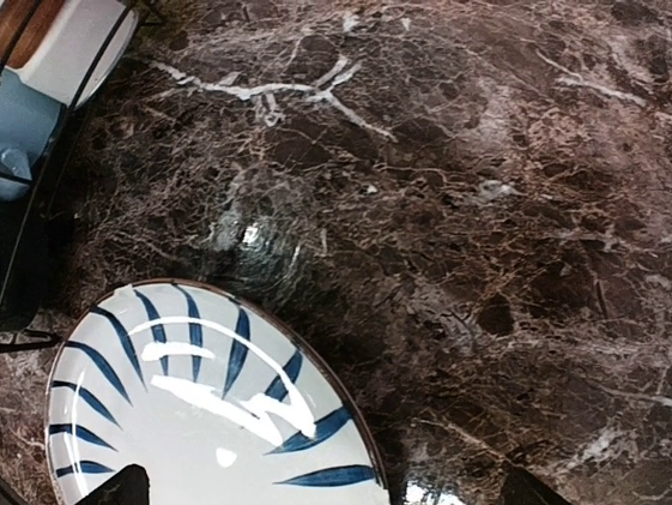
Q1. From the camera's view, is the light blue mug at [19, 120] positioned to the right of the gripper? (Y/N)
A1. N

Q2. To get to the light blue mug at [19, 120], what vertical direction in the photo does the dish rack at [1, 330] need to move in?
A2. up

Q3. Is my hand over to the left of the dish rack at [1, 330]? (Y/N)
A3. N

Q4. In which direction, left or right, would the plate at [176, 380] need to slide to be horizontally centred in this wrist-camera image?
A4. right

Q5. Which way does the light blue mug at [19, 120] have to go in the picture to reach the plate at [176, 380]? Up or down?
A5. down

